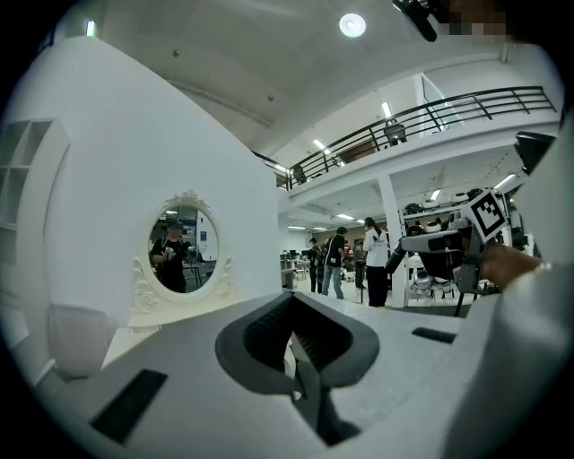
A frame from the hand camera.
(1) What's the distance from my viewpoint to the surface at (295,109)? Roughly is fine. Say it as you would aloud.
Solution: Three hundred forty-four centimetres.
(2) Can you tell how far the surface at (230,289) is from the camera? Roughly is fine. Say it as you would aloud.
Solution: Ninety centimetres.
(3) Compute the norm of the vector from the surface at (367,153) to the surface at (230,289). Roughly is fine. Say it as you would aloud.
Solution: Three hundred forty-five centimetres.
